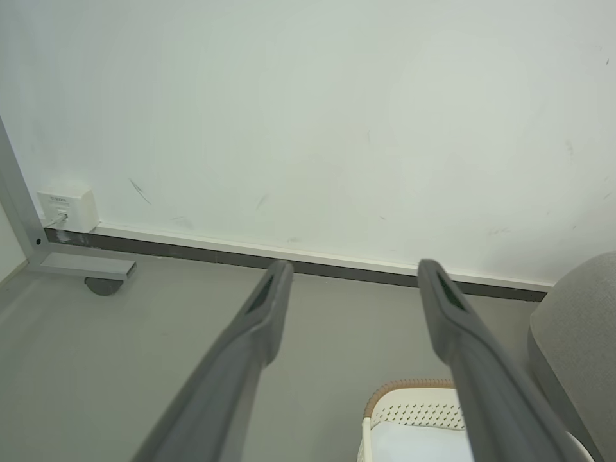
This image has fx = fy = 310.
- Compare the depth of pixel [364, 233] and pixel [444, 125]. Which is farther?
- My answer is pixel [364, 233].
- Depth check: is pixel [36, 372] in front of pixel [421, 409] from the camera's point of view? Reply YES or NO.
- NO
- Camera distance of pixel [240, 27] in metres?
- About 0.552 meters from the camera.
